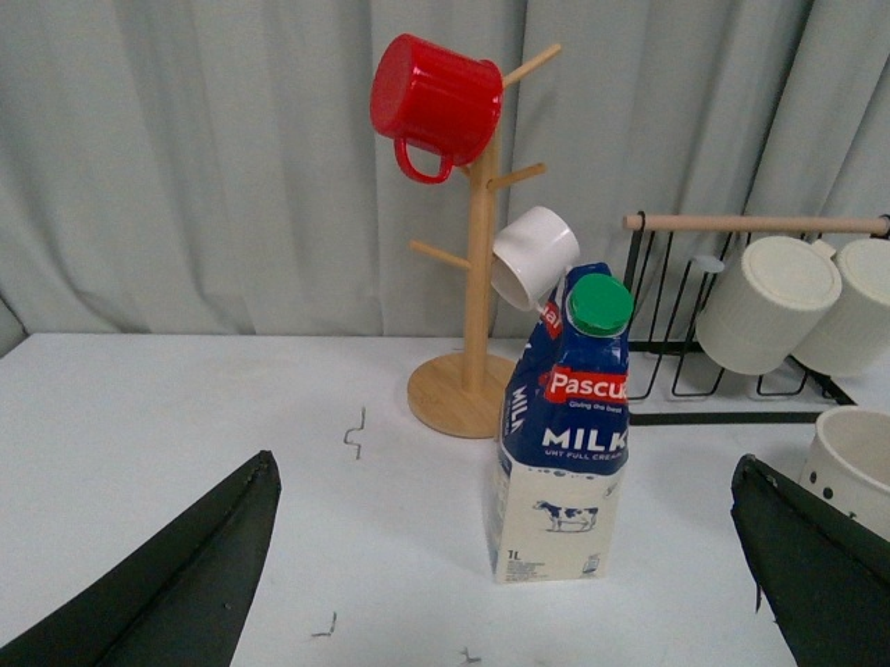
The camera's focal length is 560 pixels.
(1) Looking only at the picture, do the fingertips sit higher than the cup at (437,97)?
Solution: No.
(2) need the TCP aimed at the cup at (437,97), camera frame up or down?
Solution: Up.
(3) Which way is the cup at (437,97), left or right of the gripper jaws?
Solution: Left.
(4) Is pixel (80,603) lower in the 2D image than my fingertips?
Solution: Yes.
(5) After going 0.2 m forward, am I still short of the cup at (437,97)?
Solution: Yes.
